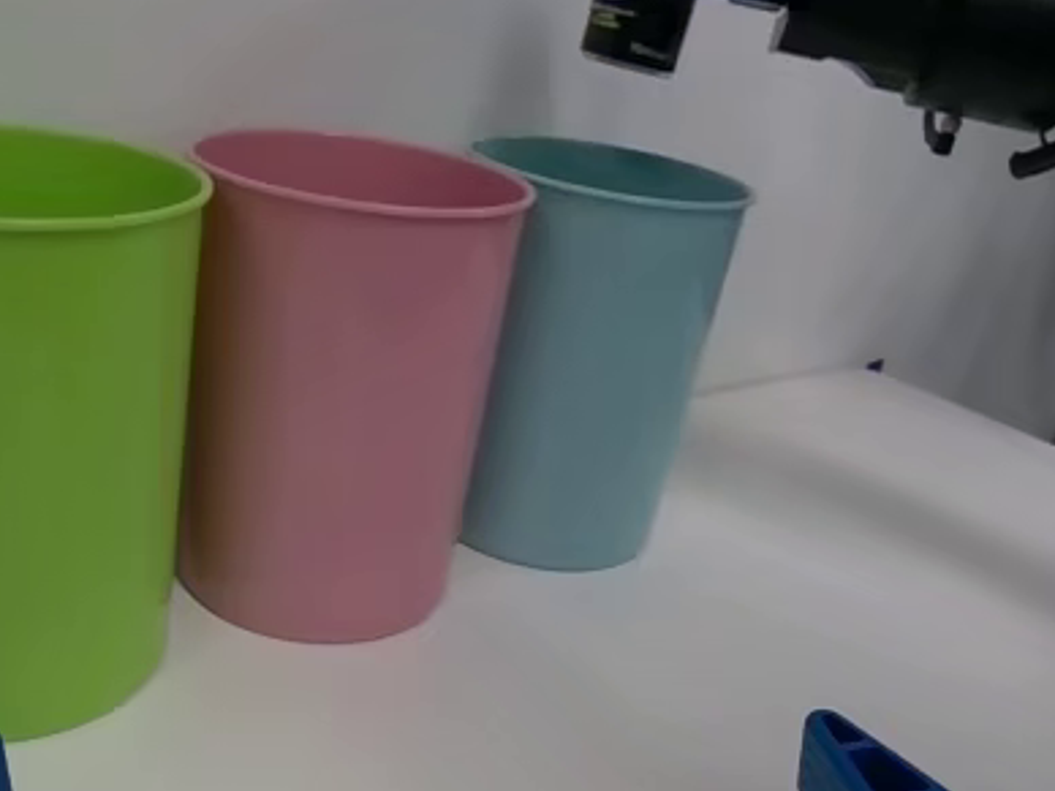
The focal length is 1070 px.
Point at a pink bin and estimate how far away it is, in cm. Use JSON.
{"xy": [343, 332], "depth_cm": 44.6}
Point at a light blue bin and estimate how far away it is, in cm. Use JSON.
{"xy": [615, 292], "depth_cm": 53.4}
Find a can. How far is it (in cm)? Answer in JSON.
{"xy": [637, 20], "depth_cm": 50.1}
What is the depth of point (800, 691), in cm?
52.3
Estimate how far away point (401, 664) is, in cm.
50.9
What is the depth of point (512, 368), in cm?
56.6
